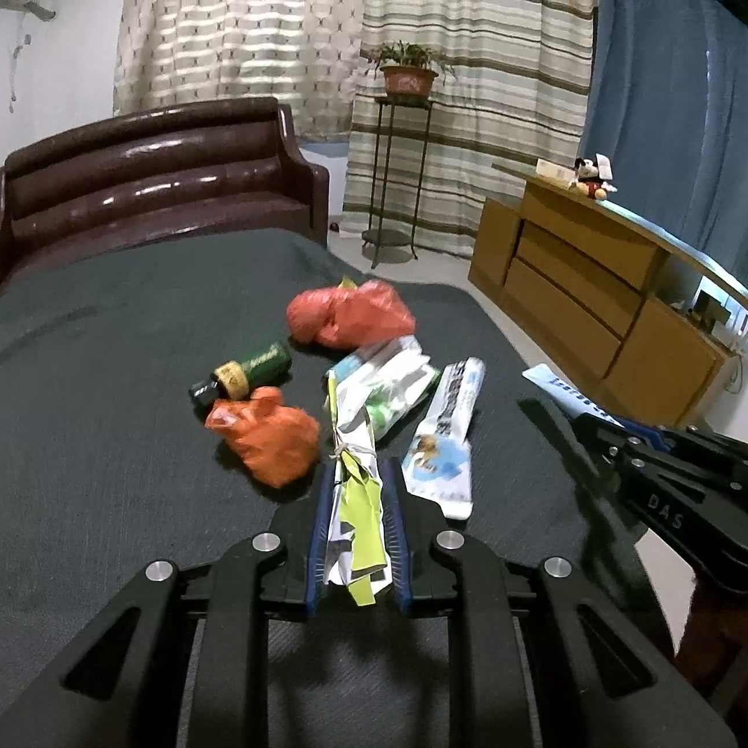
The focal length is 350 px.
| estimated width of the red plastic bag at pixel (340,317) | 1.5 inches |
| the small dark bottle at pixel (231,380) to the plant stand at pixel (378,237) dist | 66.4 inches |
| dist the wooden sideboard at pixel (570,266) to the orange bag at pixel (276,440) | 49.7 inches |
